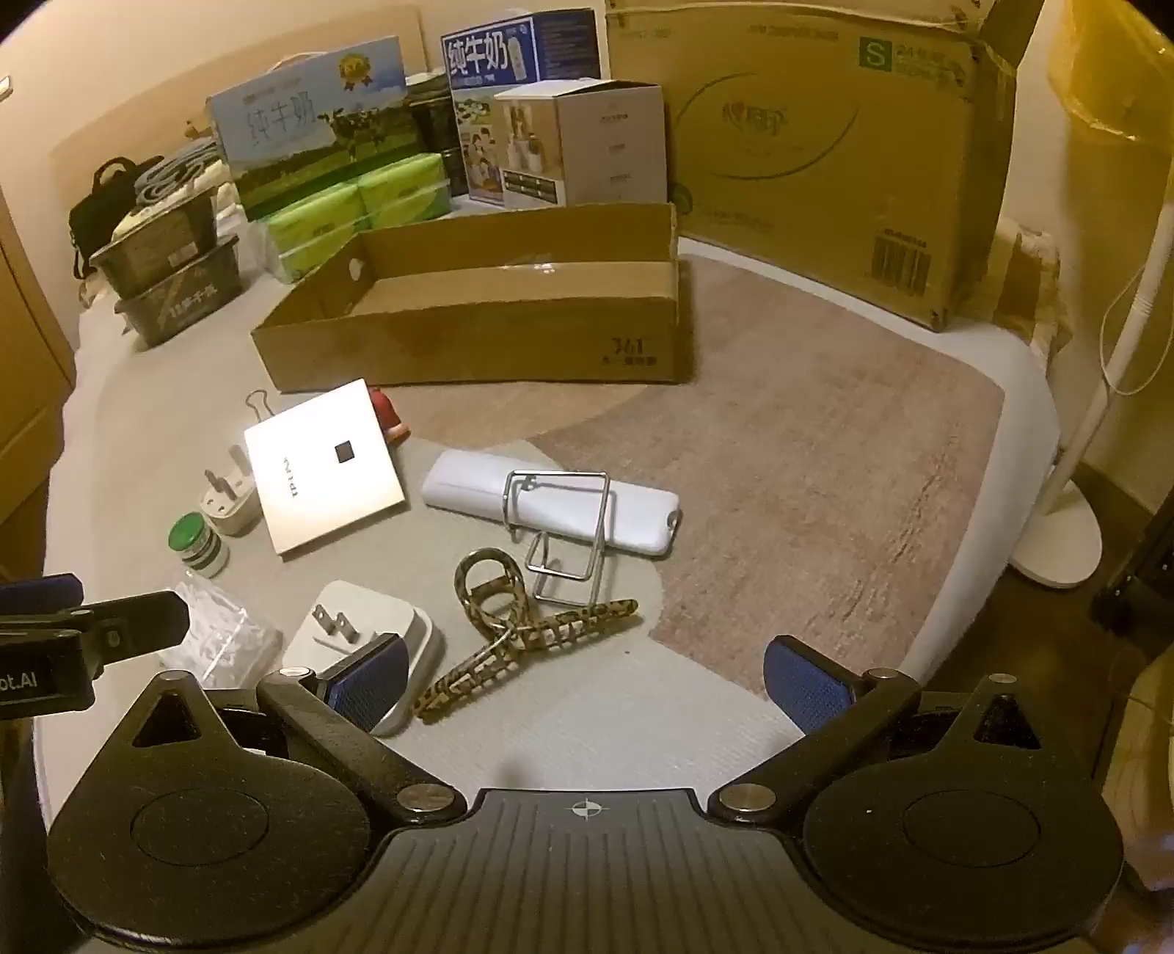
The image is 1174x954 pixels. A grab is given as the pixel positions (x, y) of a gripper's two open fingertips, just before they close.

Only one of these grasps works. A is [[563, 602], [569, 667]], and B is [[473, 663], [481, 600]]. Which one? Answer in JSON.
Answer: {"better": "A", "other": "too_narrow"}

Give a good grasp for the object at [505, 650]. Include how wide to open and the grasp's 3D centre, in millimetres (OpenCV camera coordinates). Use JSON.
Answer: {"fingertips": [[446, 610], [541, 580]], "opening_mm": 49, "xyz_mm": [-45, 43, 262]}

